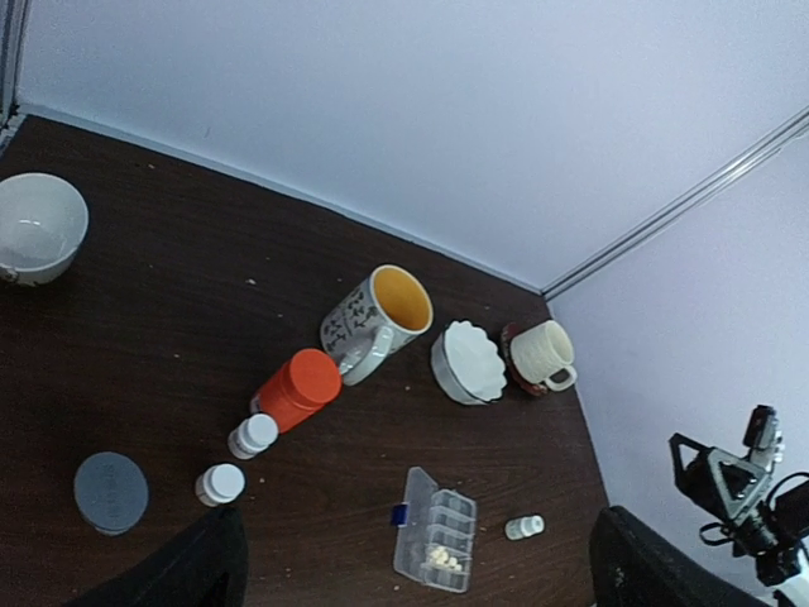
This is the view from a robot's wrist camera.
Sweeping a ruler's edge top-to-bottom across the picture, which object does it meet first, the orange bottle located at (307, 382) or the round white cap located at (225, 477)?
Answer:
the orange bottle
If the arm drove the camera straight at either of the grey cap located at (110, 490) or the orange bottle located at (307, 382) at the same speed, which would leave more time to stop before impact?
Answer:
the orange bottle
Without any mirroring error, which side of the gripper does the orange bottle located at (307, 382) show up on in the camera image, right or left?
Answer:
left
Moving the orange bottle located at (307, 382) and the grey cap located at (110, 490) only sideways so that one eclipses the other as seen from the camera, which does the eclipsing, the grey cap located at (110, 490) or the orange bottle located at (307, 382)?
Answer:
the grey cap
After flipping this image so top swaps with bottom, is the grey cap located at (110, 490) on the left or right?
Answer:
left
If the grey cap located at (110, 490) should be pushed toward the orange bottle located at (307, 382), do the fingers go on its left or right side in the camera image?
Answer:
left
